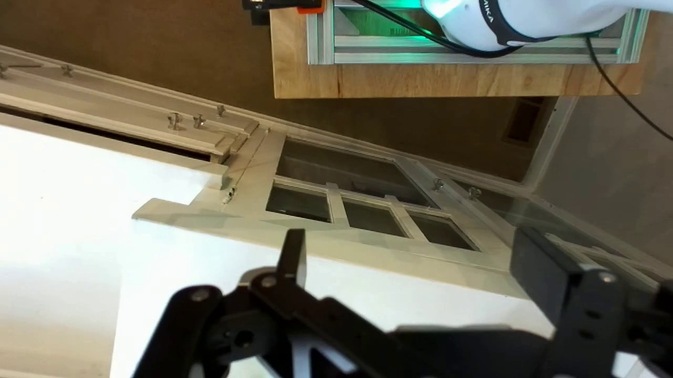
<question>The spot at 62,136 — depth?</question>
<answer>About 58.3 cm.</answer>
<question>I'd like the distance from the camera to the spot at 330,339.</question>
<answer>About 8.4 cm.</answer>
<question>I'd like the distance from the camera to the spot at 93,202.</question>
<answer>About 60.6 cm.</answer>
